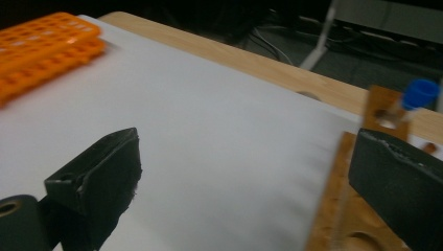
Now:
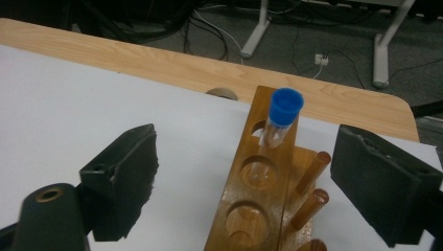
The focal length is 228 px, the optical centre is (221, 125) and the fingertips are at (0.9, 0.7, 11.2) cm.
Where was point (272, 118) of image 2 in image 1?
[407, 101]
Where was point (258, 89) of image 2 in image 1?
[372, 88]
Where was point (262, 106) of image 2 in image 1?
[378, 99]
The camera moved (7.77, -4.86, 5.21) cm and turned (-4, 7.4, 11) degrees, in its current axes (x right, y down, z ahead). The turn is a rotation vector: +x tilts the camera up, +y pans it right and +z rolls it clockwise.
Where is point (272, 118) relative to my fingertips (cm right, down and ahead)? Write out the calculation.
Match in image 1: (407, 101)
Lens distortion: small
Corrected for the turn = (407, 101) rotated by (4, -7.4, -11) degrees = (356, 58)
Shift in x = 356 − 272 = 84 px
Pixels from centre = 356 − 221 = 135 px
Depth = (focal length × move right − pixels from centre × move ahead) / shift = (228 × 7.77 − 135 × 5.21) / 84 = (1771.56 − 703.35) / 84 = 1068.21 / 84 = 12.7 cm
Right of the camera = (x − centre x) × depth / focal length = (272 − 221) × 12.7 / 228 = 2.8 cm
Down from the camera = (y − centre y) × depth / focal length = (118 − 125) × 12.7 / 228 = -0.4 cm
From the fingertips = (right, down, depth) − fingertips = (2.8, -0.4, 12.7) − (0.9, 0.7, 11.2) = (1.9, -1.1, 1.5) cm
Between the fingers? no
